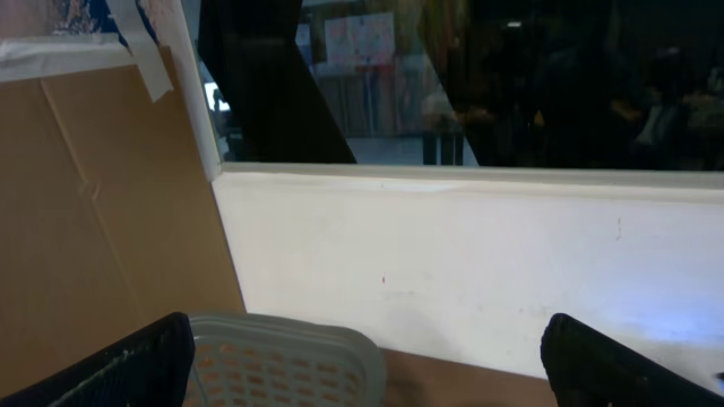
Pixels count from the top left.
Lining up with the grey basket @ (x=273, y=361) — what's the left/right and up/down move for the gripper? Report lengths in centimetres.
11.1 cm to the left and 29.6 cm down to line up with the grey basket.
